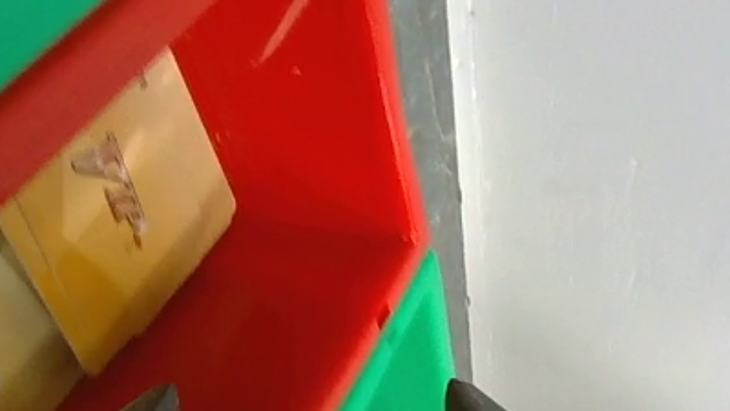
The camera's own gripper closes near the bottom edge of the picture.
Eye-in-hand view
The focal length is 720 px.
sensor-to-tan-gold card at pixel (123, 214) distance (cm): 19.4
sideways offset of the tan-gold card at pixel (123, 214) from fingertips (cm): 5.1 left
